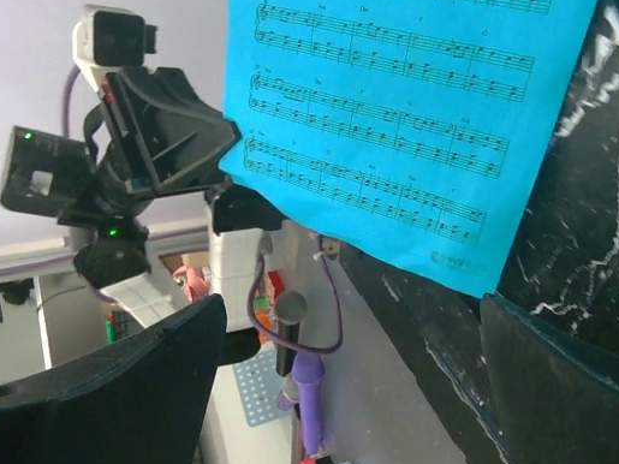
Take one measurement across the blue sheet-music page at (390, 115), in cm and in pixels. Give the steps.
Real span ≈ 20.4 cm
Edges: (225, 107), (554, 123)
Span in the image = sqrt((554 - 225)^2 + (123 - 107)^2) = 329 px
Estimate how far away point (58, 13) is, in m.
0.597
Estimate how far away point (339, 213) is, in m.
0.300
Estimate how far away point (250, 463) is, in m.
2.255
